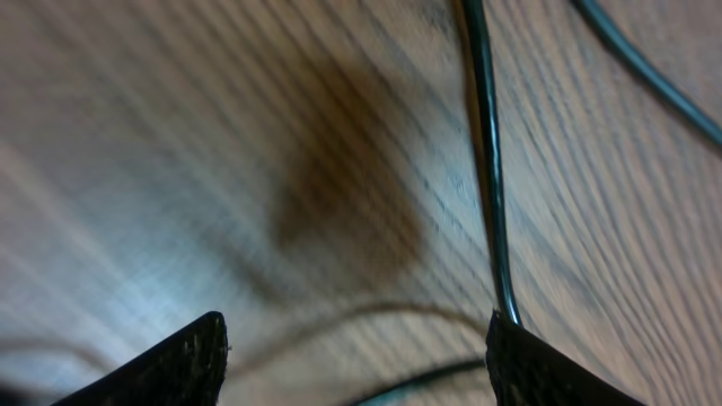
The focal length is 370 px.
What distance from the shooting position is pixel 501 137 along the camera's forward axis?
0.12 m

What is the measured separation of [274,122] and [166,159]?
34 mm

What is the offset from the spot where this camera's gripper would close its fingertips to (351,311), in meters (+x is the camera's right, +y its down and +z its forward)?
(-0.003, 0.005, 0.036)

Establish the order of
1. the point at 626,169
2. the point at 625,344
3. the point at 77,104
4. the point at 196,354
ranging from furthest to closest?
the point at 625,344 → the point at 626,169 → the point at 77,104 → the point at 196,354

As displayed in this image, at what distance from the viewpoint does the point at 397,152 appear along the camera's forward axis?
4.49 inches

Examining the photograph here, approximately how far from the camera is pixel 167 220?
11.4 cm

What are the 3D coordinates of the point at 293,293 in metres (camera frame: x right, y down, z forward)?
(-0.024, 0.031, 0.127)

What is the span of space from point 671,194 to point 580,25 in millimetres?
70

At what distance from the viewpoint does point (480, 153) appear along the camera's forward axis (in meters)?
0.12

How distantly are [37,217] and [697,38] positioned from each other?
208 millimetres

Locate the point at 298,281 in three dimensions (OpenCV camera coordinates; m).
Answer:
(-0.022, 0.027, 0.126)

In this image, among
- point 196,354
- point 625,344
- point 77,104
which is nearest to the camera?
point 196,354

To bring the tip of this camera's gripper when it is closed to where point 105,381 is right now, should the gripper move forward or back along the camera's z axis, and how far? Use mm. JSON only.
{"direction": "back", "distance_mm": 35}

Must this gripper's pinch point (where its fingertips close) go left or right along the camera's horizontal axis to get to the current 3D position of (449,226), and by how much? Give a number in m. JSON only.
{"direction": "right", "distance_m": 0.030}

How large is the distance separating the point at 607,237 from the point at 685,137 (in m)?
0.04

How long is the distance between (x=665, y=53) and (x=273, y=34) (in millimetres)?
118

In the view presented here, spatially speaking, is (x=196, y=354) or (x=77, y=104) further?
(x=77, y=104)

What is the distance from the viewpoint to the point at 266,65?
0.10 m

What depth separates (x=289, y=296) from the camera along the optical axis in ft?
0.42

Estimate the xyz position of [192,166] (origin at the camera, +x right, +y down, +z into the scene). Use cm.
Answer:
(-5.1, -1.1, 11.0)

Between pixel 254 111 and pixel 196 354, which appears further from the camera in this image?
pixel 254 111

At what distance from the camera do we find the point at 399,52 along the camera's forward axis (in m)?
0.10

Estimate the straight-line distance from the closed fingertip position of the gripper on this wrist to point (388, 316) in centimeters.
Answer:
4.0

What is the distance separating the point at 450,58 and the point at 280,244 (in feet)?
0.26

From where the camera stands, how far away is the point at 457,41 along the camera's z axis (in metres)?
0.10

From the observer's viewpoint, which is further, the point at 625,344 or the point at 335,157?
the point at 625,344

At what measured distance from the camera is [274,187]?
0.11m
